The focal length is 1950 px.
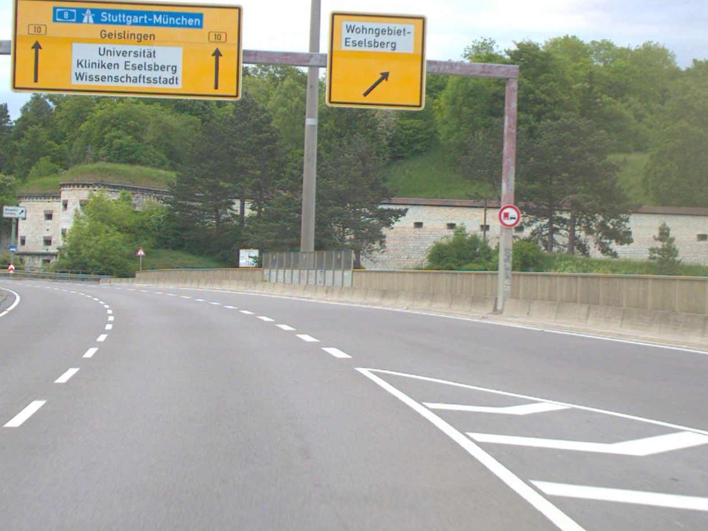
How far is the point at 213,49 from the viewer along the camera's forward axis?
4907 cm

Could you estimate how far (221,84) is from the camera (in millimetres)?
49095

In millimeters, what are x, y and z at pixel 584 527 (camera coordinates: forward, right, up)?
(11010, 1298, -1471)

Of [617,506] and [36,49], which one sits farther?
[36,49]

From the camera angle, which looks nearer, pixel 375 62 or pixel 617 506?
pixel 617 506

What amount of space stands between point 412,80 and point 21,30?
991 centimetres

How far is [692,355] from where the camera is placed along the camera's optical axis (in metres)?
30.2

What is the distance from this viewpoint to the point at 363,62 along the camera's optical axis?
49467 mm

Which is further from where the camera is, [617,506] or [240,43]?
[240,43]

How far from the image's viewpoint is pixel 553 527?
36.0 ft

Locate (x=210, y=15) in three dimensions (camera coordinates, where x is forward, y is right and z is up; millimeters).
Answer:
(49070, -3619, 6248)

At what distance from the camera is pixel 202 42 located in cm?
4903

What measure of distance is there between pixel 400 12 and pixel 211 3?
4781mm

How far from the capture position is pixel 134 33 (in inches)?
1923

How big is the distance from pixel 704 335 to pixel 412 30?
678 inches

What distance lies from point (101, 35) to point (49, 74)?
1.63 meters

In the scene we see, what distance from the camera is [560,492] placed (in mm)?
12671

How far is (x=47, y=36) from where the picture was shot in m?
48.6

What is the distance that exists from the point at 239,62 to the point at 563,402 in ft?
99.7

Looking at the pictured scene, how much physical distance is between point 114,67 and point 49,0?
231cm

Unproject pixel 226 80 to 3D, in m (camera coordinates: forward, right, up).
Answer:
(49.12, -3.21, 4.64)
